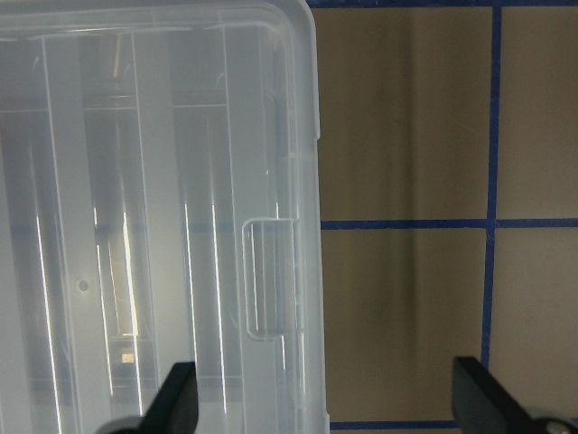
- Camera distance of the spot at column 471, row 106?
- About 46.0 cm
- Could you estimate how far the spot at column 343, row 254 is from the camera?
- About 47.8 cm
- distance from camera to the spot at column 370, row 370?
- About 49.5 cm
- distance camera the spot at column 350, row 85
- About 45.7 cm
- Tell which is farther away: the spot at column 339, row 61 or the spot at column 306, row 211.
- The spot at column 339, row 61
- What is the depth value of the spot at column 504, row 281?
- About 48.2 cm
